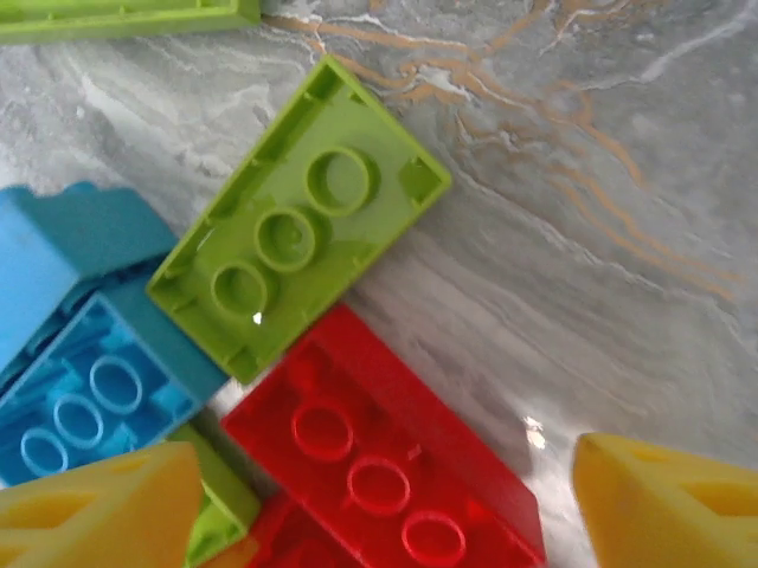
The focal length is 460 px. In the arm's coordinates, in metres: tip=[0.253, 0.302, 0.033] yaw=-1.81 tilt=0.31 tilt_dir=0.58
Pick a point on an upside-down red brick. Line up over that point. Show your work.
Upside-down red brick: at (379, 463)
Spot straight below the gripper: (385, 459)
Error right in the image ≈ -0.001 m
Error up in the image ≈ 0.001 m
Image right, in the arm's axes = (cos(yaw), sin(yaw)) = (cos(-1.81), sin(-1.81)) = (-0.237, -0.972)
Image up, in the arm's axes = (-sin(yaw), cos(yaw)) = (0.972, -0.237)
Move = error right × image right + error up × image up = -0.001 × (-0.237, -0.972) + 0.001 × (0.972, -0.237) = (0.001, 0.001) m
Goal = tip + move = (0.253, 0.302) + (0.001, 0.001) = (0.254, 0.303) m
Length of the move = √(0.001² + 0.001²) = 0.001 m
Already lined up (within 0.02 m)? 0.001 < 0.02, so yes
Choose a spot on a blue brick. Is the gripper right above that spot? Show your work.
Blue brick: at (83, 356)
Spot straight below the gripper: (385, 459)
Error right in the image ≈ -0.073 m
Error up in the image ≈ 0.016 m
Image right, in the arm's axes = (cos(yaw), sin(yaw)) = (cos(-1.81), sin(-1.81)) = (-0.237, -0.972)
Image up, in the arm's axes = (-sin(yaw), cos(yaw)) = (0.972, -0.237)
Move = error right × image right + error up × image up = -0.073 × (-0.237, -0.972) + 0.016 × (0.972, -0.237) = (0.033, 0.067) m
Goal = tip + move = (0.253, 0.302) + (0.033, 0.067) = (0.286, 0.369) m
Length of the move = √(0.033² + 0.067²) = 0.075 m
Lined up (within 0.02 m)? 0.075 ≥ 0.02, so no
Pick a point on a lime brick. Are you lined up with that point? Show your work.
Lime brick: at (297, 243)
Spot straight below the gripper: (385, 459)
Error right in the image ≈ -0.021 m
Error up in the image ≈ 0.042 m
Image right, in the arm's axes = (cos(yaw), sin(yaw)) = (cos(-1.81), sin(-1.81)) = (-0.237, -0.972)
Image up, in the arm's axes = (-sin(yaw), cos(yaw)) = (0.972, -0.237)
Move = error right × image right + error up × image up = -0.021 × (-0.237, -0.972) + 0.042 × (0.972, -0.237) = (0.046, 0.010) m
Goal = tip + move = (0.253, 0.302) + (0.046, 0.010) = (0.299, 0.312) m
Length of the move = √(0.046² + 0.010²) = 0.047 m
Lined up (within 0.02 m)? 0.047 ≥ 0.02, so no
